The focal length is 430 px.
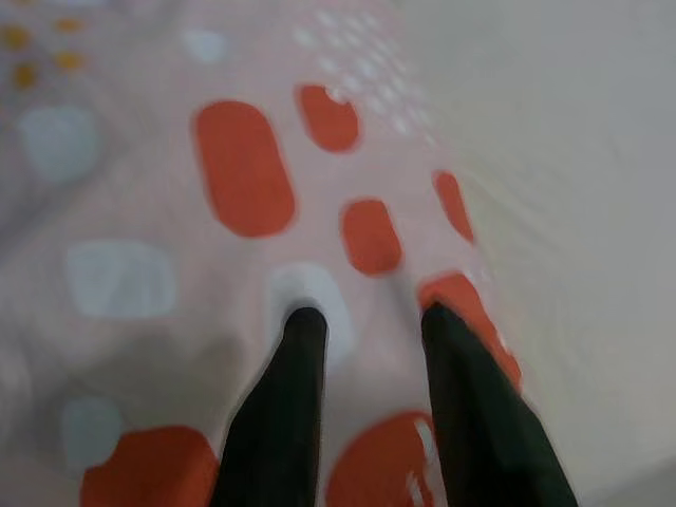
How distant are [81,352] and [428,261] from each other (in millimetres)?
152

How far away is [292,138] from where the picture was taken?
208 millimetres

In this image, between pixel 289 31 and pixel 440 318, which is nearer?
pixel 440 318

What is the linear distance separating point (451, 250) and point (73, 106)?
0.622 feet

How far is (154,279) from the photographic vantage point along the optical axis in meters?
0.16

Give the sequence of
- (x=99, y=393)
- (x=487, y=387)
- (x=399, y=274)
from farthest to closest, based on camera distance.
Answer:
1. (x=399, y=274)
2. (x=99, y=393)
3. (x=487, y=387)

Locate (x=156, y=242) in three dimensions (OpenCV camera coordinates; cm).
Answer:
(-7.2, -0.4, 16.8)

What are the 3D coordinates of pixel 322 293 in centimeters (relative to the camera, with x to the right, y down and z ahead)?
(-0.8, 1.8, 18.4)

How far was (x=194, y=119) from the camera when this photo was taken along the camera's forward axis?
0.619 ft

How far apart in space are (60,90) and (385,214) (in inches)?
6.05

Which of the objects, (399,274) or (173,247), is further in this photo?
(399,274)

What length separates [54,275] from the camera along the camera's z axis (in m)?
0.15

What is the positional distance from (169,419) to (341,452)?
0.06 metres

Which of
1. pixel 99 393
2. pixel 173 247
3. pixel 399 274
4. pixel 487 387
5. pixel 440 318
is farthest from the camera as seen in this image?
pixel 399 274

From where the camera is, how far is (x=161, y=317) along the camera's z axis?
0.15 m

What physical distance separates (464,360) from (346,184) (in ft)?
0.47

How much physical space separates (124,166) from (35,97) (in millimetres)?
52

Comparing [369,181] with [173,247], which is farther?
[369,181]

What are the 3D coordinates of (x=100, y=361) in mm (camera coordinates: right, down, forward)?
(-81, 37, 144)

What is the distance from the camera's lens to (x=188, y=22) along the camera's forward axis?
20.6 cm

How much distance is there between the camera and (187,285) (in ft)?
0.54

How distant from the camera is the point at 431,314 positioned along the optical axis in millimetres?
97

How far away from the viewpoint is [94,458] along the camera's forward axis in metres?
0.13
